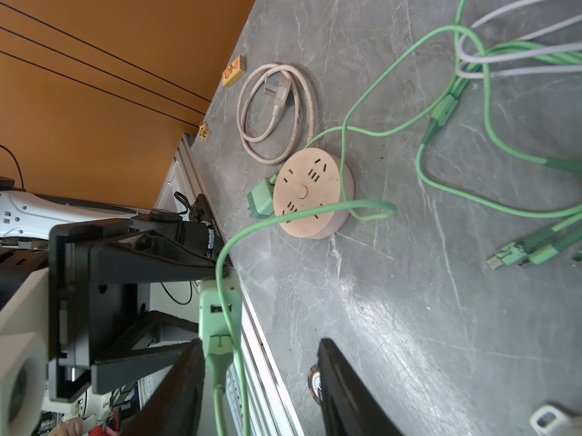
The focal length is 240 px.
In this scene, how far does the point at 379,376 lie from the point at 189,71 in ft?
2.048

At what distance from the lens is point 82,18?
0.393 meters

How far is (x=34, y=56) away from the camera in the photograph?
0.393m

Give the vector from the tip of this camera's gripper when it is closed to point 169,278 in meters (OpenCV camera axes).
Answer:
(-0.064, -0.014, 0.048)

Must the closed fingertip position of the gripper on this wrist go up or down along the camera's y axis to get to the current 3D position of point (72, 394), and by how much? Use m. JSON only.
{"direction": "down", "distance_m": 0.052}

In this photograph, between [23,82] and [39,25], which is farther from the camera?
[23,82]

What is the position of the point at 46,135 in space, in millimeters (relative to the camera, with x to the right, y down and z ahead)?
(-538, -170, 472)

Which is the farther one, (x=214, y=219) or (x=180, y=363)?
(x=214, y=219)

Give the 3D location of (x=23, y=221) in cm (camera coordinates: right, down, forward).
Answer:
(-39.5, 0.5, 31.5)

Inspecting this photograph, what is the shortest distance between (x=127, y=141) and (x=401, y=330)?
0.663 meters

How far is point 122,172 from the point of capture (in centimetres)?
60.7

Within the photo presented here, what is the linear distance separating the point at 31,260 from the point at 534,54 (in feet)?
1.265

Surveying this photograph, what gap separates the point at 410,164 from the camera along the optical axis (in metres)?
0.247

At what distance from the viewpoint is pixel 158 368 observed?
0.145 m

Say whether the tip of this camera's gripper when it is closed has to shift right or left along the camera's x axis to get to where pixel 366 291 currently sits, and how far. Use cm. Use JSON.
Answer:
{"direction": "right", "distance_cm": 8.6}

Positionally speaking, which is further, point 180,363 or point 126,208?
point 126,208

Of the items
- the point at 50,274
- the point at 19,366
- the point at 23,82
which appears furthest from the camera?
the point at 23,82

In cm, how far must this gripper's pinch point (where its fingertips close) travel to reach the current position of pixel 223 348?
5.9

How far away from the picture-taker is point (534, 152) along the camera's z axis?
0.638 ft

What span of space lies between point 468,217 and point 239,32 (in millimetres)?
549

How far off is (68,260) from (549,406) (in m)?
0.311

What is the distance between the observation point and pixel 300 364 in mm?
308

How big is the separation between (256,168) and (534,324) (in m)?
0.340

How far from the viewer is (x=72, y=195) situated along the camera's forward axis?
575 millimetres

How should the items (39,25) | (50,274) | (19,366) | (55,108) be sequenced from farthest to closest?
(55,108)
(39,25)
(50,274)
(19,366)

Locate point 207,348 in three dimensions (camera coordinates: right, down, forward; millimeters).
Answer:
(-50, 72, 141)

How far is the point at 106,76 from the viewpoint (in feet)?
1.519
